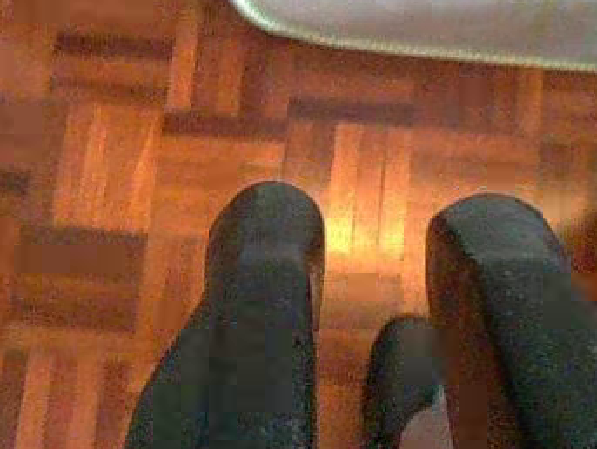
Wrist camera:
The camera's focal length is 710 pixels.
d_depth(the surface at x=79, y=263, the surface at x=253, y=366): 60 centimeters.
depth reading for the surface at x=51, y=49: 69 centimeters.
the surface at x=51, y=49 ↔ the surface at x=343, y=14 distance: 30 centimeters.
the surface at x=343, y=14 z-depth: 59 centimeters.
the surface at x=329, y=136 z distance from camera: 66 centimeters.
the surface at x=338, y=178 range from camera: 66 centimeters.
